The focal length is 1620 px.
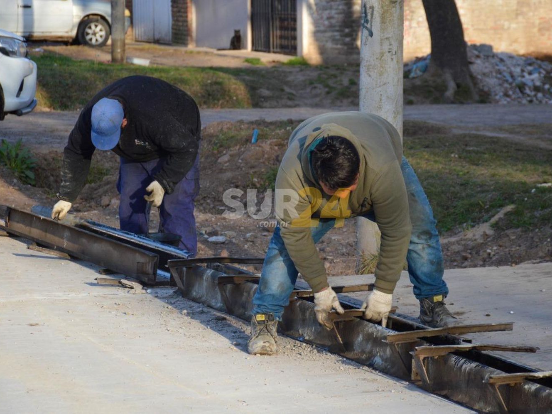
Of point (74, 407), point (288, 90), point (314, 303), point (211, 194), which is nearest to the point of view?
point (74, 407)

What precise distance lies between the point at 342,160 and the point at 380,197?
0.75 meters

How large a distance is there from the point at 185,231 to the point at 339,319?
441cm

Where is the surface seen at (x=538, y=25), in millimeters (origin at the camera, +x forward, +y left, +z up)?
(48326, -7865, 5430)

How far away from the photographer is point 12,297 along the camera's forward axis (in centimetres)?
1079

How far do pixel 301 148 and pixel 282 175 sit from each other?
160mm

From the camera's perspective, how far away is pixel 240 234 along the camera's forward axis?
57.3 feet

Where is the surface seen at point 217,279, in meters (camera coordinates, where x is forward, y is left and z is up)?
(10.54, 0.38, -0.47)

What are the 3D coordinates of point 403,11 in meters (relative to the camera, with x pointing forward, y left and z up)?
(12.77, -1.00, 1.54)

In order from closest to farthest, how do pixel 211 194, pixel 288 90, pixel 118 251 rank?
pixel 118 251
pixel 211 194
pixel 288 90

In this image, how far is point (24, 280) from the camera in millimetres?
11777

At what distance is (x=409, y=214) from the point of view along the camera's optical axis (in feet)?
29.6

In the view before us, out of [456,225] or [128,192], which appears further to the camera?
[456,225]

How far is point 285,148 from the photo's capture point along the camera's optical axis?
874 inches

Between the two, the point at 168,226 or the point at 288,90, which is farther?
the point at 288,90

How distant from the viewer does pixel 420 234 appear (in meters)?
9.19

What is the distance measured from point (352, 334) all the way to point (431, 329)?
26.4 inches

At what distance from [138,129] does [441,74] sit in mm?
27225

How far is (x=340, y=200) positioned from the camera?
314 inches

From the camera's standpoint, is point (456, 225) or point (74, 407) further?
point (456, 225)

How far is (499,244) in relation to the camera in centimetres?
1549

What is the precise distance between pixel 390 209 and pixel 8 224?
739cm

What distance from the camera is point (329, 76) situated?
3881 centimetres
